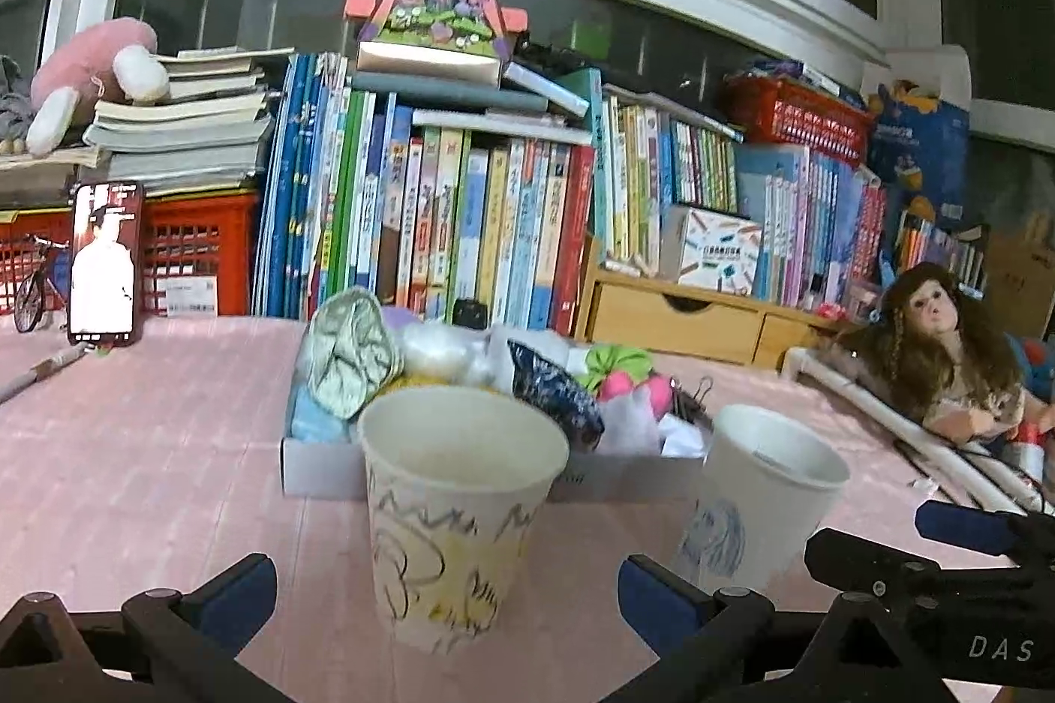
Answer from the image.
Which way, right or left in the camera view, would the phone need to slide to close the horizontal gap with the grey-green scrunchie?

right

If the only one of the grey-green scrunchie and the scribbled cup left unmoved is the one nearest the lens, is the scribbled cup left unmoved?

yes

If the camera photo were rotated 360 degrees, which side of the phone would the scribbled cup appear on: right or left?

right

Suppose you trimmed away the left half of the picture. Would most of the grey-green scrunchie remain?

no

